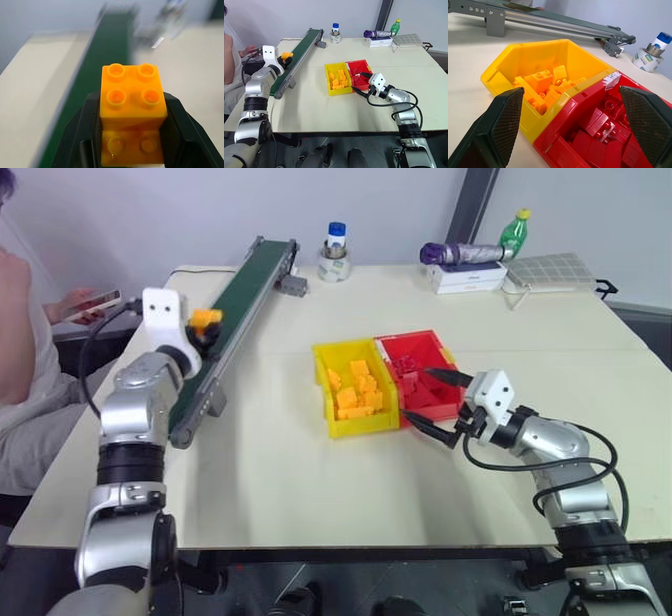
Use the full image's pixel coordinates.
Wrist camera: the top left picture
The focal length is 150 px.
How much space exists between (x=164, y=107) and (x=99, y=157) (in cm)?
3.6

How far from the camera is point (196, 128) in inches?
2.42

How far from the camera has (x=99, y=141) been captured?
0.07 meters

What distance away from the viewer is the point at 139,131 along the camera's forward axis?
0.08 m

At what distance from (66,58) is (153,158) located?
0.38 metres

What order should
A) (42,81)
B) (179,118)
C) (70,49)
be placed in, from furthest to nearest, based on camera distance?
(70,49), (42,81), (179,118)

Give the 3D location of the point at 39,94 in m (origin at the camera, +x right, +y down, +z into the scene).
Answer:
(-0.146, 0.021, 0.309)

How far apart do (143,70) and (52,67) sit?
1.137 ft

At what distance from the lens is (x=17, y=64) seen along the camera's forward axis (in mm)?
400

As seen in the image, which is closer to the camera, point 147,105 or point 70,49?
point 147,105

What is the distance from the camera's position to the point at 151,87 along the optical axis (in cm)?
7.6

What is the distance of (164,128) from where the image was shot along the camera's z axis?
70mm

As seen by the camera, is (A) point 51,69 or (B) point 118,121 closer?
(B) point 118,121

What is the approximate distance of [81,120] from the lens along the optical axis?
0.210 ft

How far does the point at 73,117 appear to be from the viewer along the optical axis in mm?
69

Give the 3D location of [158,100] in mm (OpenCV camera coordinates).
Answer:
(21, 7, 69)

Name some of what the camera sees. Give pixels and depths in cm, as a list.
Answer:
- small yellow-orange studded plastic block (132, 107): 7.0 cm
